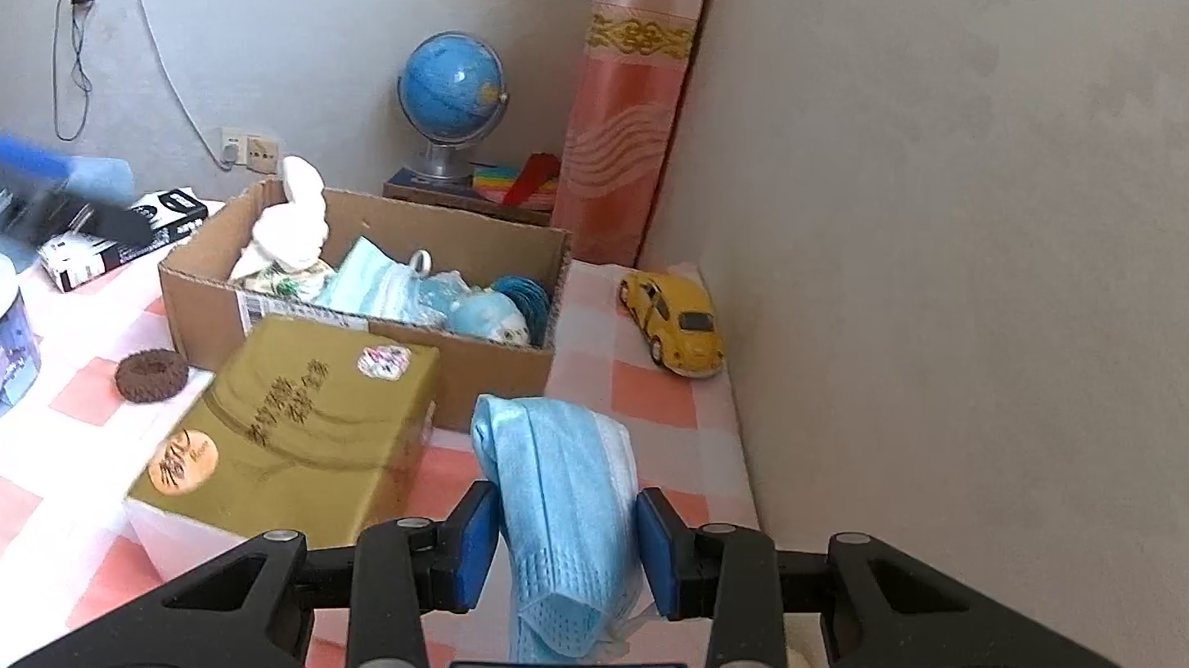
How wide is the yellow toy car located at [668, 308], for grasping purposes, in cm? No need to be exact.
5 cm
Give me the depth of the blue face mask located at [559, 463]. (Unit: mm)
131 mm
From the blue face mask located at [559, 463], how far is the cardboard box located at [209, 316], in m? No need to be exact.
0.25 m
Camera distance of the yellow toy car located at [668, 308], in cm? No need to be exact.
41 cm
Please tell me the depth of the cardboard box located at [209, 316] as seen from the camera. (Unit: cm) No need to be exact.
29 cm
